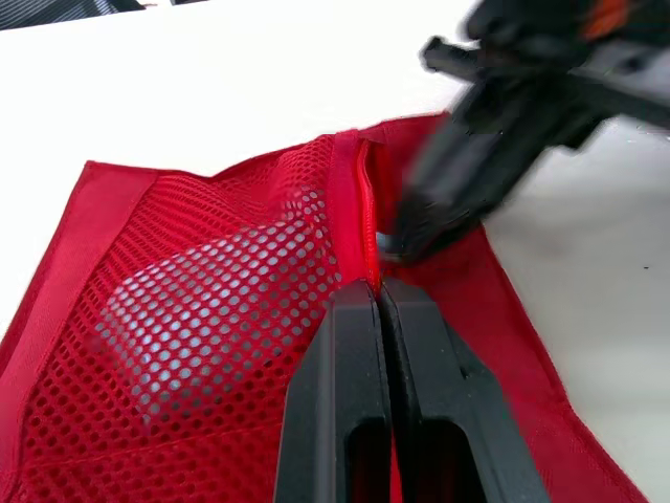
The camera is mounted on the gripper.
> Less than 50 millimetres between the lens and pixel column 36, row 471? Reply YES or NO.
NO
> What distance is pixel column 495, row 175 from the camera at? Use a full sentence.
Looking through the camera, pixel column 495, row 175 is about 137 millimetres away.
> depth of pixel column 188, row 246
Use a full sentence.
Relative to the camera, pixel column 188, row 246 sits at a depth of 158 millimetres.
